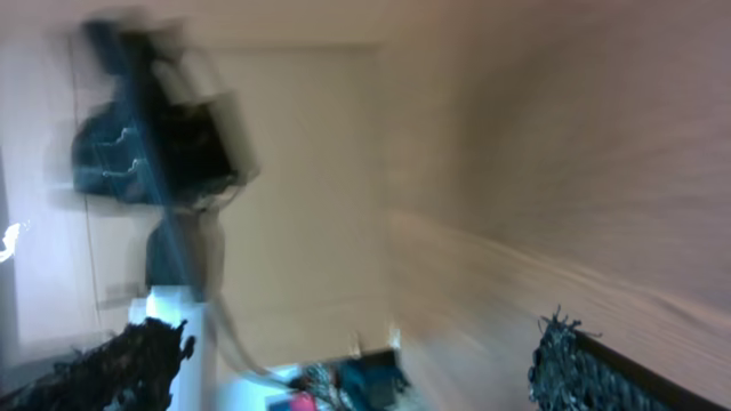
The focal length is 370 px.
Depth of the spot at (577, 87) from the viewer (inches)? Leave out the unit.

12.1

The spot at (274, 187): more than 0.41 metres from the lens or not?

Yes

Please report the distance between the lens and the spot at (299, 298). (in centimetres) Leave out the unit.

88.5

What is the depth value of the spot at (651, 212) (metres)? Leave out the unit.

0.260

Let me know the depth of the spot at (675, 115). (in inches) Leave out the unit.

9.3

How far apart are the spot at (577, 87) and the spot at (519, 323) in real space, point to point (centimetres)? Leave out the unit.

26.5

